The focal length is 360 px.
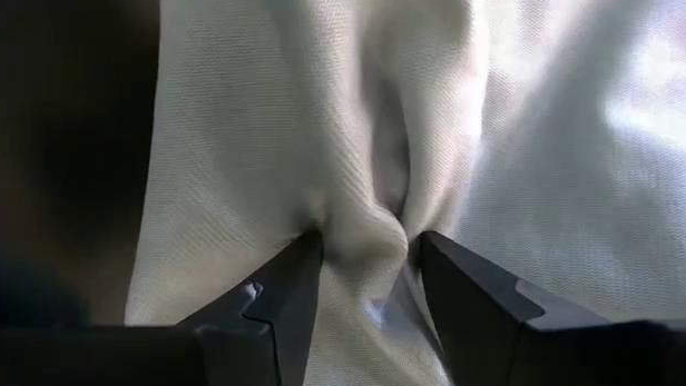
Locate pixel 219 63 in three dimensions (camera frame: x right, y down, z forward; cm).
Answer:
(-2.8, -3.0, 8.3)

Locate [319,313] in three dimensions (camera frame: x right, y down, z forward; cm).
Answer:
(-0.7, 3.5, 10.6)

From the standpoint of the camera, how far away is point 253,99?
86 millimetres

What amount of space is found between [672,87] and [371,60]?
86 mm

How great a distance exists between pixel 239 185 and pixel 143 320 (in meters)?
0.045

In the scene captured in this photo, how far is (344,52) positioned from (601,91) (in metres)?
0.074

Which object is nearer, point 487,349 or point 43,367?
point 43,367

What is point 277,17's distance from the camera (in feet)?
0.258

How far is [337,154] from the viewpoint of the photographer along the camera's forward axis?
0.088m

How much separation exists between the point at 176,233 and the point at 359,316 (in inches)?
2.15

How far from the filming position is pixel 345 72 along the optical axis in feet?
0.277

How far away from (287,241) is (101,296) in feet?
0.182

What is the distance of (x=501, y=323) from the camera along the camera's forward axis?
0.213 feet

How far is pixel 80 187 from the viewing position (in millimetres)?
90

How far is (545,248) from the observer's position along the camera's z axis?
4.13 inches

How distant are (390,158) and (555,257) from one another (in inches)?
2.23

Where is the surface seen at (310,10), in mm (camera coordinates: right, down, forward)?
(-7, -39, 76)

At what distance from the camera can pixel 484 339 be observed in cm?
7.1

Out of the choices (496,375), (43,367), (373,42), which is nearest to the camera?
(43,367)

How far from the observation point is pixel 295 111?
86mm

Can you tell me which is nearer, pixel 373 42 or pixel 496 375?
pixel 496 375

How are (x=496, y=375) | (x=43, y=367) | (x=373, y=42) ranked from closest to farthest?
(x=43, y=367) → (x=496, y=375) → (x=373, y=42)

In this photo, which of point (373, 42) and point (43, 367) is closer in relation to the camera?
point (43, 367)
